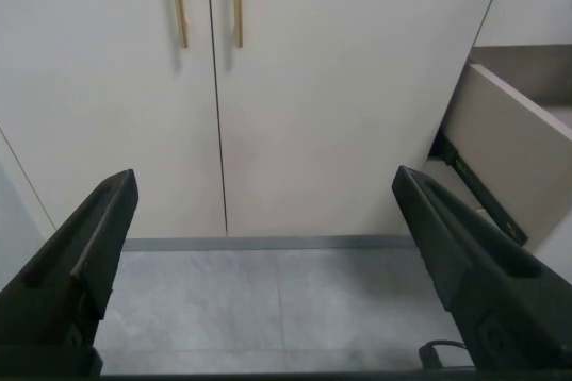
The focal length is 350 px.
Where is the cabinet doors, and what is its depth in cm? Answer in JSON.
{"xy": [222, 96], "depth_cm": 60.5}
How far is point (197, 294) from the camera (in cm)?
89.0
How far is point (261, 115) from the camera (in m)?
0.64
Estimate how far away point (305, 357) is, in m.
0.77
